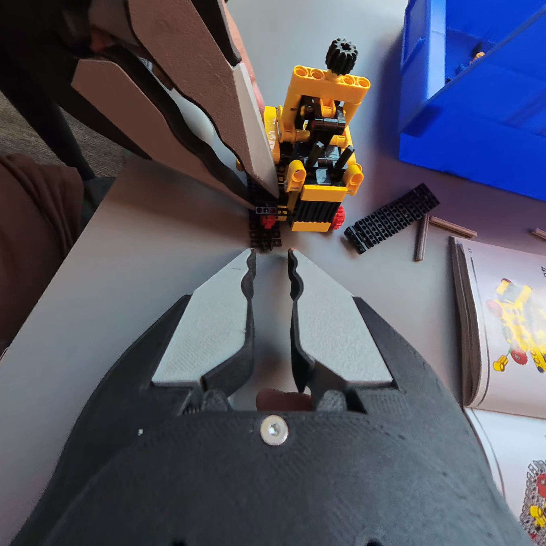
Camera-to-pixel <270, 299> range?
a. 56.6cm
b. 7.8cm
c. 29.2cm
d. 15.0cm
d
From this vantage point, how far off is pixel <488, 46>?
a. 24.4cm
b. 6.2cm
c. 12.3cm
a
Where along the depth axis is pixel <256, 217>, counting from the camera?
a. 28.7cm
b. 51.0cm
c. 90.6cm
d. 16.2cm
d
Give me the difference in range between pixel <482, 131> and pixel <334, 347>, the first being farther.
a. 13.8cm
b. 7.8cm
b
